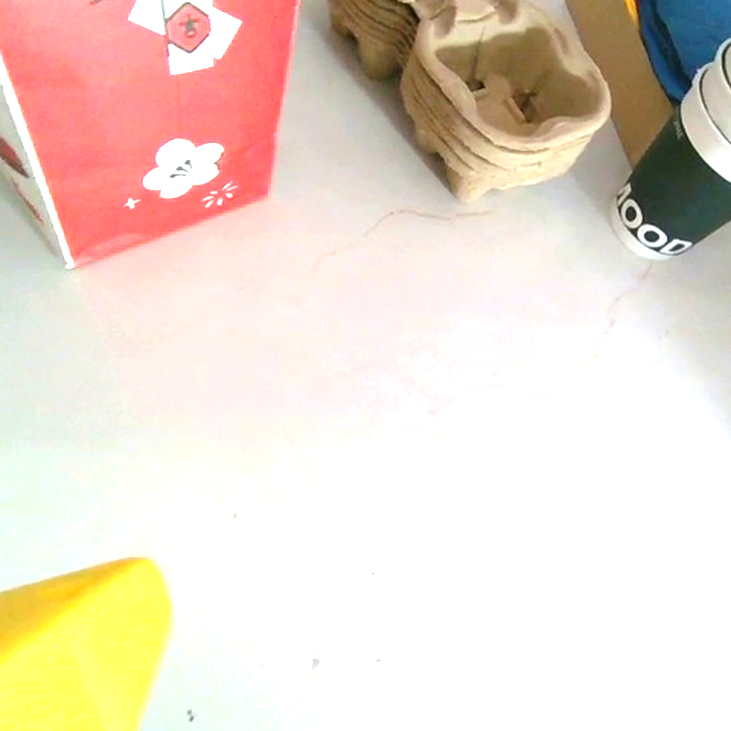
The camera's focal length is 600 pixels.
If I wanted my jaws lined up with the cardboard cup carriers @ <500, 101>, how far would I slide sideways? 1.0 inches to the right
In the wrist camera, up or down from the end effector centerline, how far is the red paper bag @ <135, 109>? 2.4 inches up
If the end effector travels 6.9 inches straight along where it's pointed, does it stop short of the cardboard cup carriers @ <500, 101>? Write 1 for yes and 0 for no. 1
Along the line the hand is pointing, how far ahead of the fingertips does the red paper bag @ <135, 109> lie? 6.8 inches
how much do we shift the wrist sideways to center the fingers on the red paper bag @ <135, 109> 4.9 inches to the left
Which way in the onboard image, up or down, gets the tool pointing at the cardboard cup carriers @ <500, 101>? up
